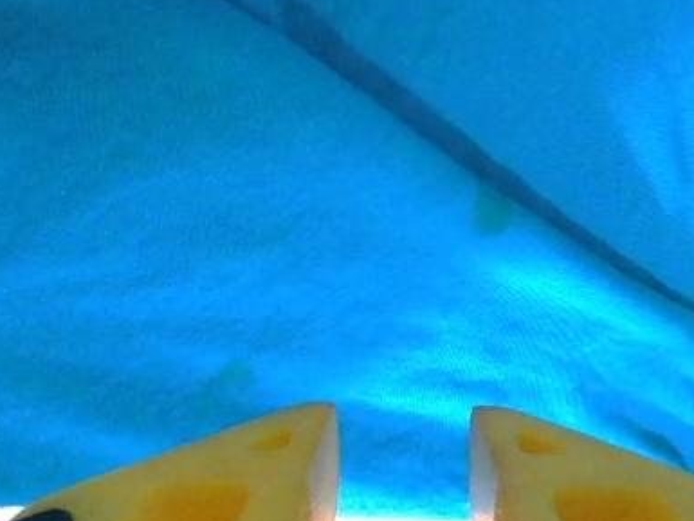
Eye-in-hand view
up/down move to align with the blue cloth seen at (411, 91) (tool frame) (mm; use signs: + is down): -18
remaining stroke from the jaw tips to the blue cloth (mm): 89
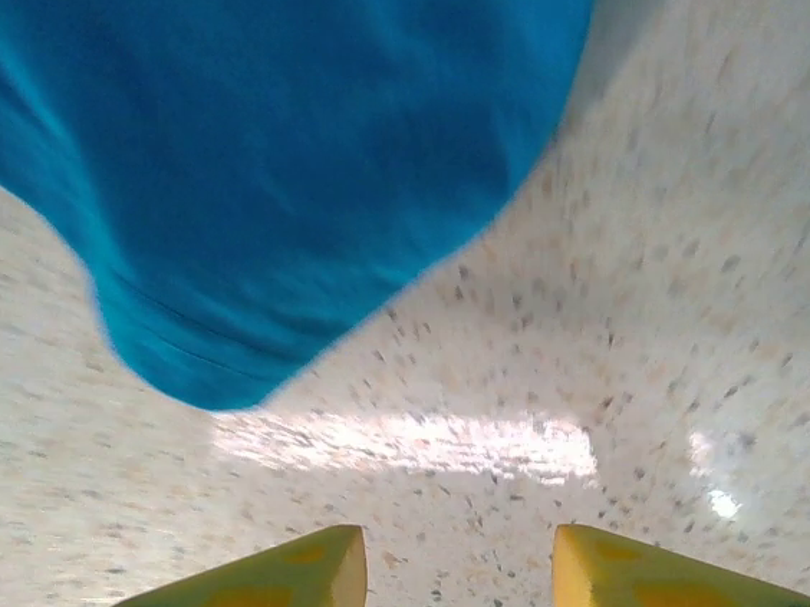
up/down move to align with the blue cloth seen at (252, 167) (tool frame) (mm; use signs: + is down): -52
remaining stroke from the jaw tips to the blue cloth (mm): 65
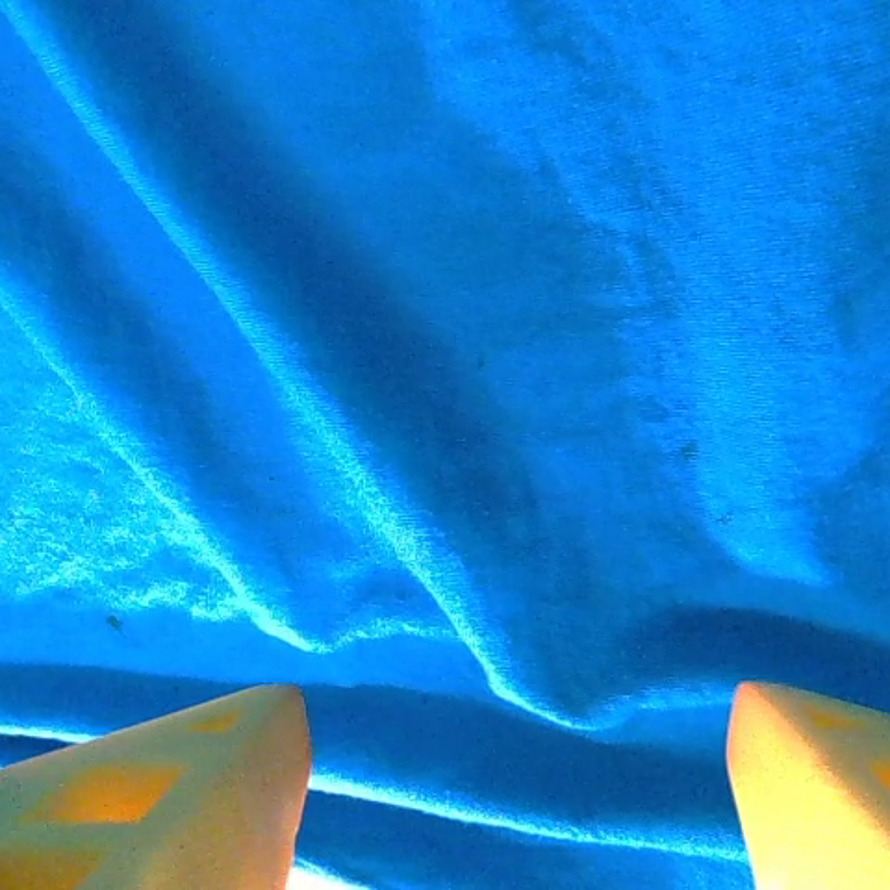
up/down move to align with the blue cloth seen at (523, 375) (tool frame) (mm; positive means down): -26
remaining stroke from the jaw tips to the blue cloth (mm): 58
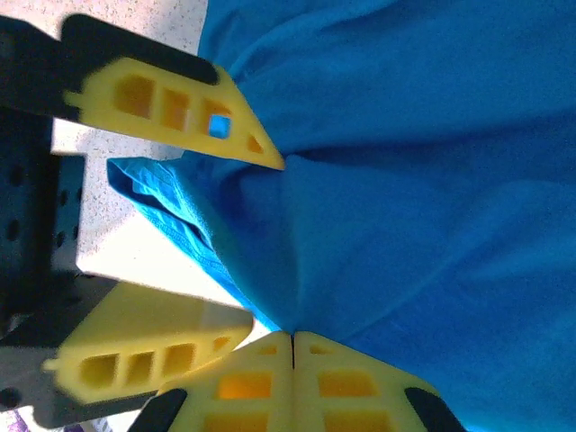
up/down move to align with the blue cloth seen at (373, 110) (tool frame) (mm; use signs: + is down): -38
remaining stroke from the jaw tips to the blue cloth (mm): 151
